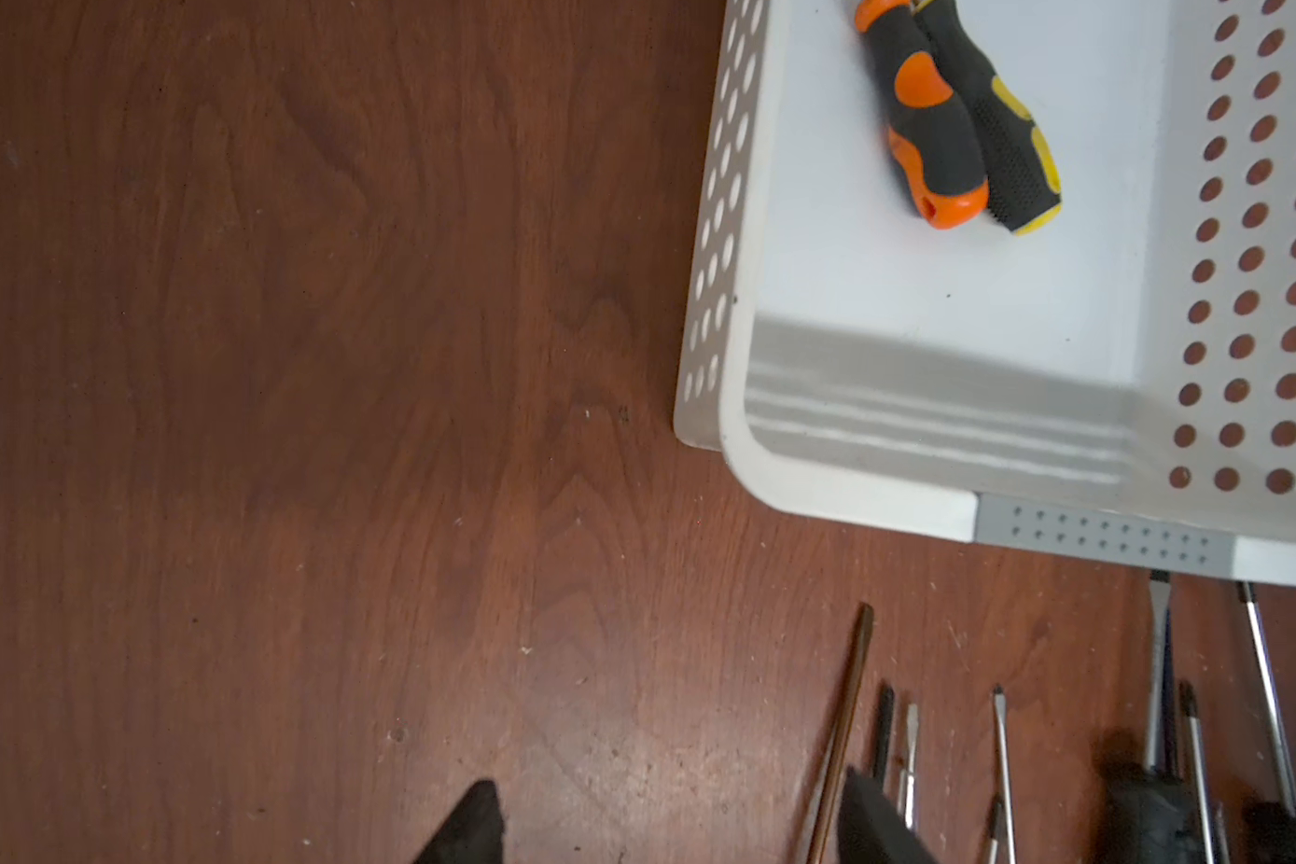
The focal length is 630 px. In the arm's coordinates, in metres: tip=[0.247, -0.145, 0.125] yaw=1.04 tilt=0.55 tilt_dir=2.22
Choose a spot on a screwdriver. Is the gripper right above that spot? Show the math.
Screwdriver: at (1010, 140)
Where the gripper would land: (589, 616)
Gap right in the picture ≈ 0.143 m
Gap up in the picture ≈ 0.152 m
Picture right, in the arm's axes = (cos(yaw), sin(yaw)) = (cos(1.04), sin(1.04)) = (0.506, 0.862)
Picture up, in the arm's axes = (-sin(yaw), cos(yaw)) = (-0.862, 0.506)
Move = gap right × picture right + gap up × picture up = 0.143 × (0.506, 0.862) + 0.152 × (-0.862, 0.506) = (-0.059, 0.200) m
Goal = tip + move = (0.247, -0.145) + (-0.059, 0.200) = (0.188, 0.055) m
Distance to move = √((-0.059)² + 0.200²) = 0.209 m
Lined up (within 0.02 m)? 0.209 ≥ 0.02, so no
